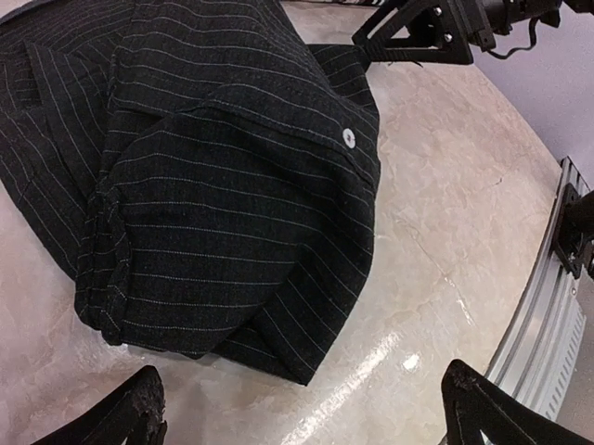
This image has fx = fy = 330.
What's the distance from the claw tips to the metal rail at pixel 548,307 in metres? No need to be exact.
0.34

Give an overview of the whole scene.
A crumpled dark piece of cloth with thin pale stripes lies on a pale, shiny surface. A black mechanical gripper reaches in from the upper right and meets part of the cloth, while a metal rail runs along the right side. Dark rounded shapes, likely parts of the camera's own gripper, show at the bottom edge.

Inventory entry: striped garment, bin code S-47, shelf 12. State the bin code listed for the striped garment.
S-47

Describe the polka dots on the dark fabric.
The dark fabric has thin, light stripes rather than polka dots.

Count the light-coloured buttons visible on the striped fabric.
One light-coloured button is visible on the fabric.

